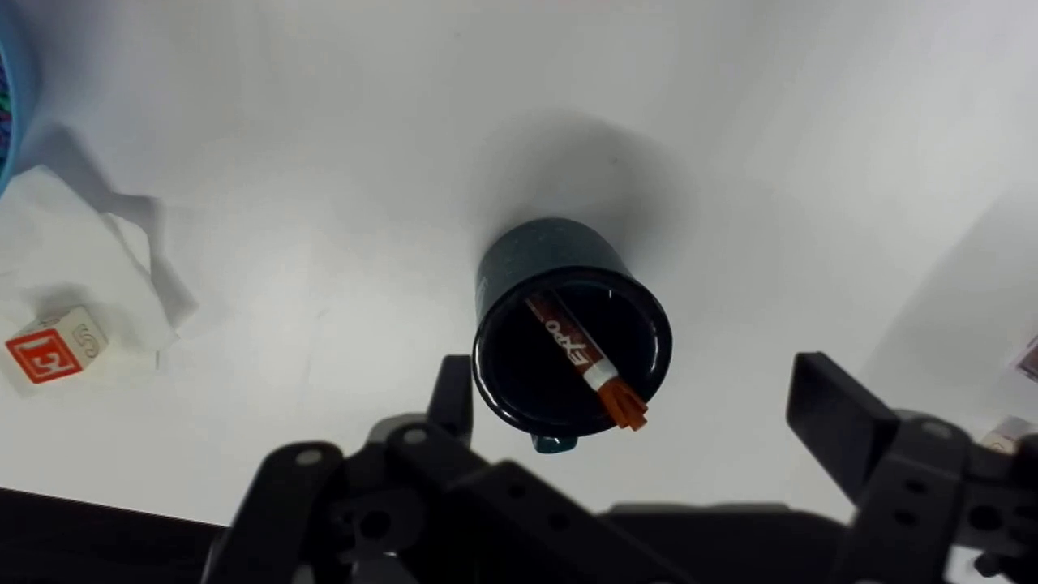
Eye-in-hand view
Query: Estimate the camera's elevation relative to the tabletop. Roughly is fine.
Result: ~34 centimetres.
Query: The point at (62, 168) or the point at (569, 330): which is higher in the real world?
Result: The point at (569, 330).
